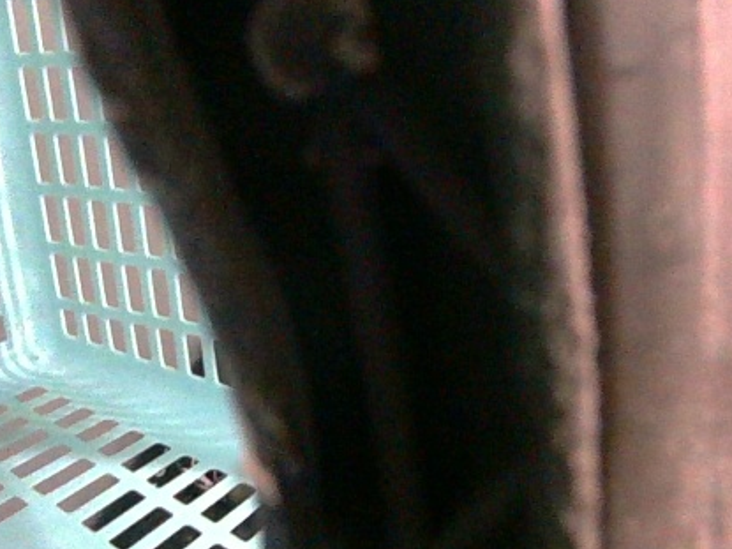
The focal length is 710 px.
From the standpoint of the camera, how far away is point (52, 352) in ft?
1.058

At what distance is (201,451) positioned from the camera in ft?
0.890

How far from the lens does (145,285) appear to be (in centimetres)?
30.0

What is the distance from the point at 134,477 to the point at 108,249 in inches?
3.93

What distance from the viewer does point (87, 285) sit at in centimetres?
31.3

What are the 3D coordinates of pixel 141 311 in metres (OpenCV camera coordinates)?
(-0.098, 0.016, 0.305)

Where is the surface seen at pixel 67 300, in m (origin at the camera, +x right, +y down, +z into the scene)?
(-0.136, 0.012, 0.318)

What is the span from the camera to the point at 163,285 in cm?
29.7

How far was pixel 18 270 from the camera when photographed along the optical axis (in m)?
0.311

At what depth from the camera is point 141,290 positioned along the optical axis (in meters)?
0.302

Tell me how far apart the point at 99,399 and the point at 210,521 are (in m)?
0.092

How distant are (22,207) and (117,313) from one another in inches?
2.41

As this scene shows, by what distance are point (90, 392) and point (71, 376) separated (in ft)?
0.055

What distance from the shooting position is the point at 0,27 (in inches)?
11.07

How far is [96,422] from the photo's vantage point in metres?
0.289

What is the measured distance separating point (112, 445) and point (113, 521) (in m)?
0.042

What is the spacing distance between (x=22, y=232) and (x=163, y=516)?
146 millimetres

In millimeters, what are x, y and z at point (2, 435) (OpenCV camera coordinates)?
(-149, 66, 283)
